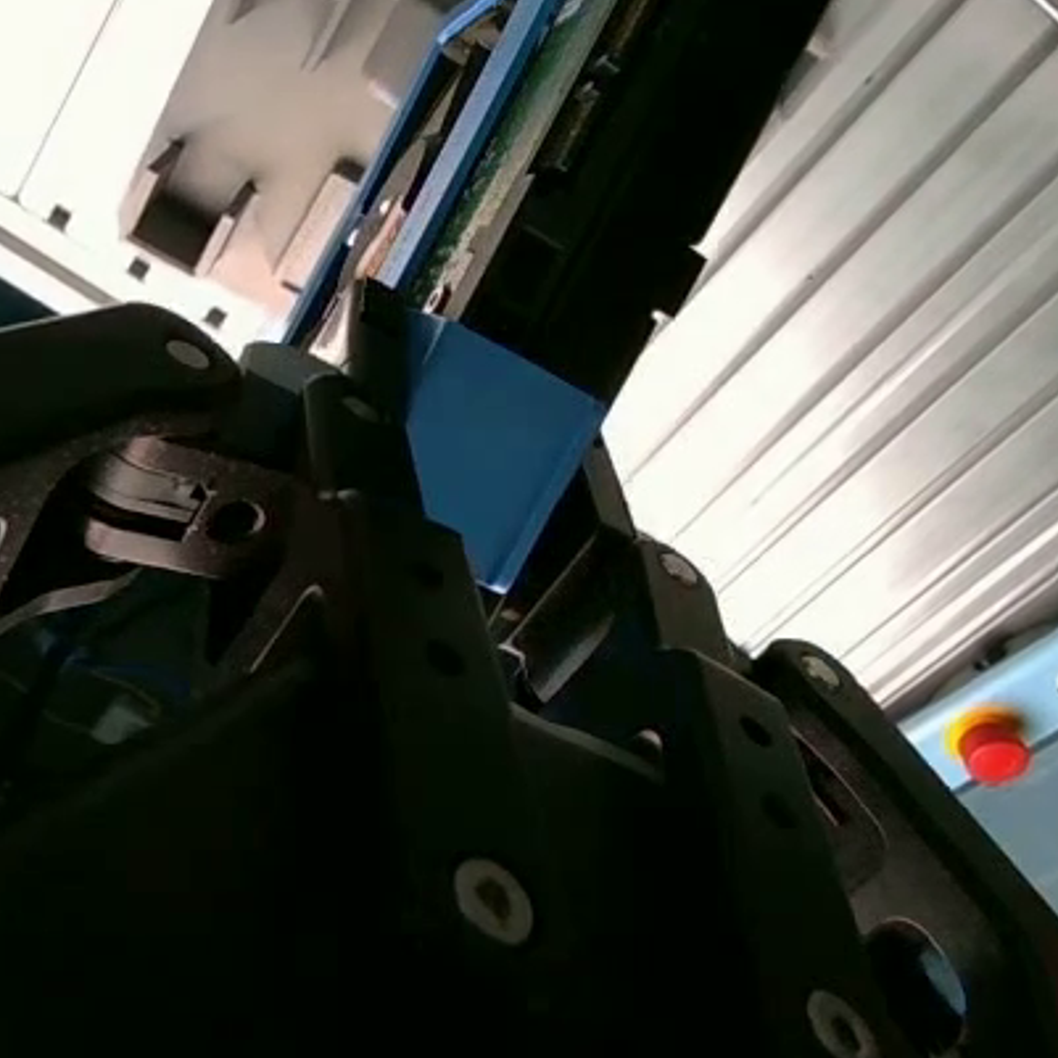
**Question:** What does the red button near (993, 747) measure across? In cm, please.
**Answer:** 2.9 centimeters

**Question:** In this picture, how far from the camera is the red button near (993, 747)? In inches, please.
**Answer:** 19.4 inches

